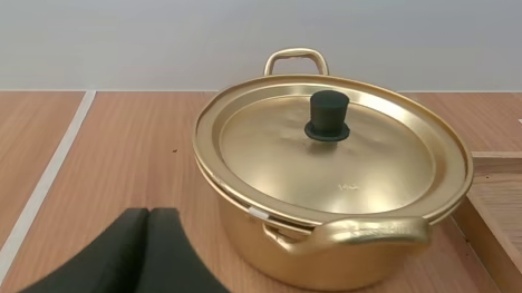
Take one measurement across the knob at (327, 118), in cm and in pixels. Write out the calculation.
Real size ≈ 3.1 cm
Endpoints: (327, 90), (327, 140)
Size in pixels = 140 - 90 = 50 px
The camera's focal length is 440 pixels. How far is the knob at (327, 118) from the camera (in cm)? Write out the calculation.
Depth = focal length · real size / size in pixels = 440 · 3.1 / 50 = 27.3 cm
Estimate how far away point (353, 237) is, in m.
0.19
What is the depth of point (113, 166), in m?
0.38
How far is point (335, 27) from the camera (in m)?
0.45
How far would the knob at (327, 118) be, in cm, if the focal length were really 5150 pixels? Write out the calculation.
Depth = focal length · real size / size in pixels = 5150 · 3.1 / 50 = 319.3 cm
